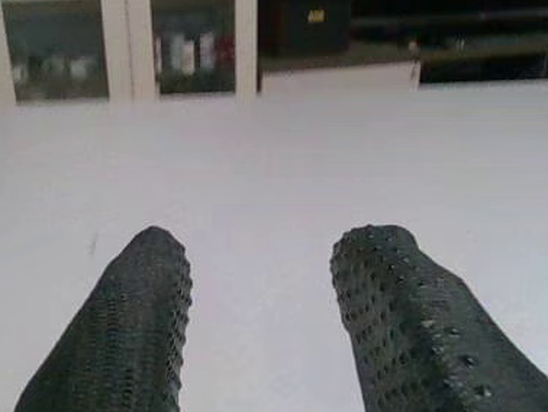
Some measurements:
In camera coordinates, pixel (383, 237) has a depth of 9.2 cm.
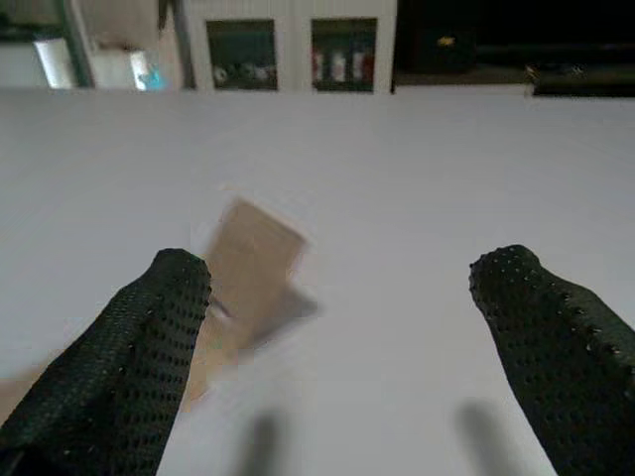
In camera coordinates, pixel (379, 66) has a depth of 118.4 cm.
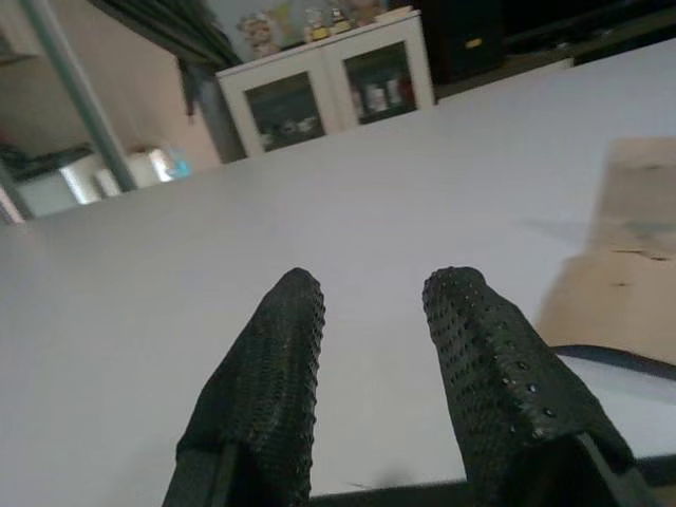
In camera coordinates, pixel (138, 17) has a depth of 127.0 cm.
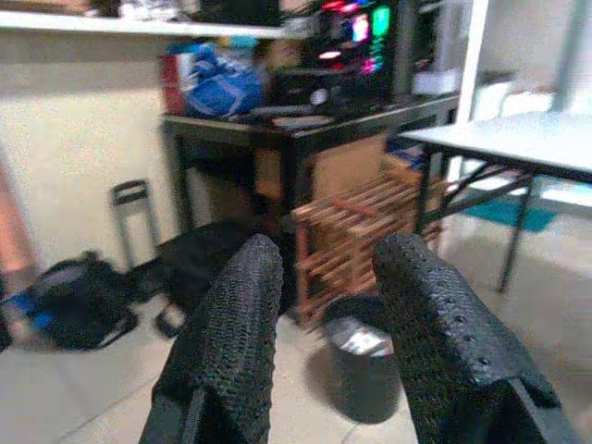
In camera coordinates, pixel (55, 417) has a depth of 90.2 cm.
